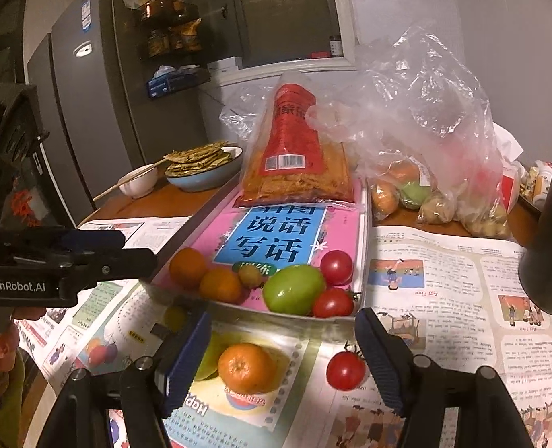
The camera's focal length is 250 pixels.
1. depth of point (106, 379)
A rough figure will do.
0.06 metres
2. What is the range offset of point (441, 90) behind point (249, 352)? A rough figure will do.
0.07 metres
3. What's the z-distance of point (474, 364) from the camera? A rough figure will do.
0.13 metres
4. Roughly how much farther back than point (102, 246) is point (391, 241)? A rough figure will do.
0.10 metres
